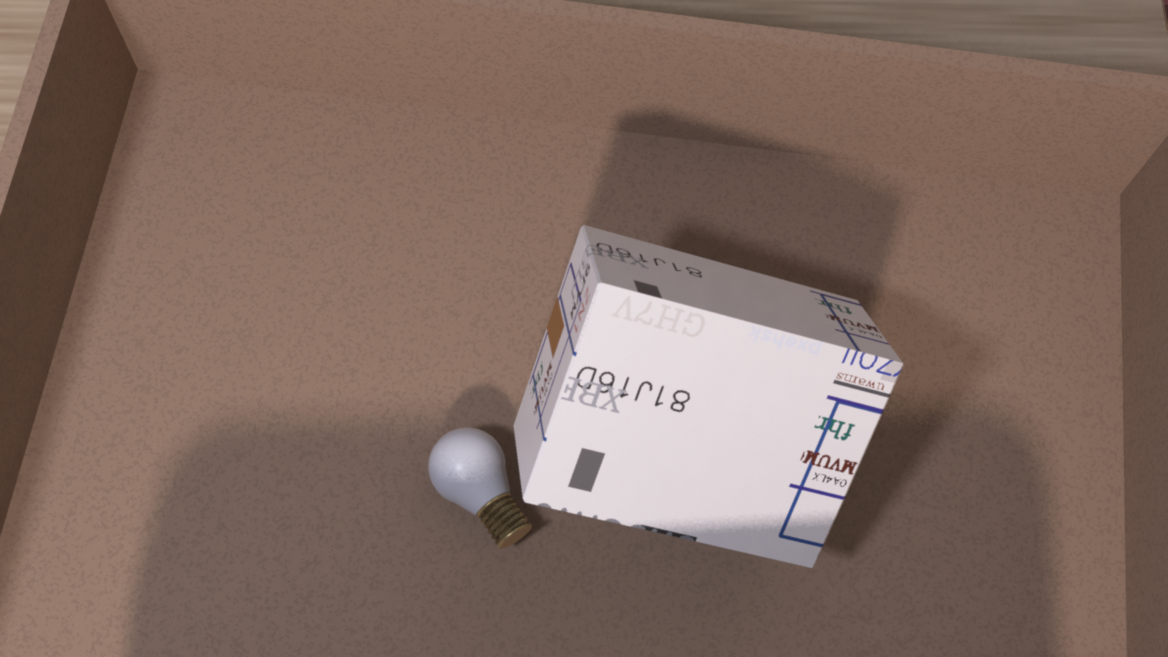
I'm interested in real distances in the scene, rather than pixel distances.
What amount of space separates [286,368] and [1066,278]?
29.3 cm

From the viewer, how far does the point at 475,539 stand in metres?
0.497

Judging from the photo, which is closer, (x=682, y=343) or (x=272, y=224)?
(x=682, y=343)

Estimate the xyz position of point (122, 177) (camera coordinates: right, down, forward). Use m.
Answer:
(-0.176, -0.058, 0.547)

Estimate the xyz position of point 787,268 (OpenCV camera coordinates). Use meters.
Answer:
(0.076, -0.022, 0.540)

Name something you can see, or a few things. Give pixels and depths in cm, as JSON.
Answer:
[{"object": "bulb", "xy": [477, 482], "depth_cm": 48.1}]

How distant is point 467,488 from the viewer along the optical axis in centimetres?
48.2

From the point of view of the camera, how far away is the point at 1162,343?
0.493m

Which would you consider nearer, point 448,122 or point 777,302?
point 777,302

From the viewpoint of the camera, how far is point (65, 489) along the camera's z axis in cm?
50.0

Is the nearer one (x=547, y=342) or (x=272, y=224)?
(x=547, y=342)

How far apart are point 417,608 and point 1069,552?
0.746 feet

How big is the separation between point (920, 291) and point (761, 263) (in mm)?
60

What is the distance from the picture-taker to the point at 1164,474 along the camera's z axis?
0.476m

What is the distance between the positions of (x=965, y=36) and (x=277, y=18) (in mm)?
275

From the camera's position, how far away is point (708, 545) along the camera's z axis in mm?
499

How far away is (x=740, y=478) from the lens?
17.54 inches

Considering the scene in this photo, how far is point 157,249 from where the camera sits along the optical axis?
536mm
